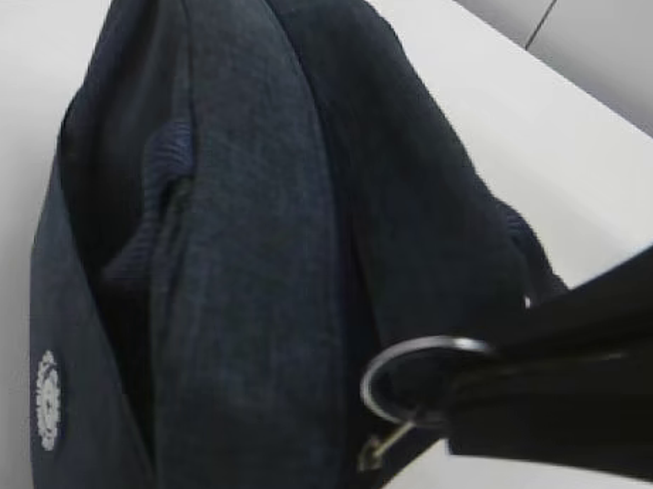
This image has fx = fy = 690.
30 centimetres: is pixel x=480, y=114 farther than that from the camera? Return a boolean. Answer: true
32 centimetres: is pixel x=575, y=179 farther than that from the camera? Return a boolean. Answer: true
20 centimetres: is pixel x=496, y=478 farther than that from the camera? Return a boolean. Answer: true
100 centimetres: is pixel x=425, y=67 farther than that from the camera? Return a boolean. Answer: false
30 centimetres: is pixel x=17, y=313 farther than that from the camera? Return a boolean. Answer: true
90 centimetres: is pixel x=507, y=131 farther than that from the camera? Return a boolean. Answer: false
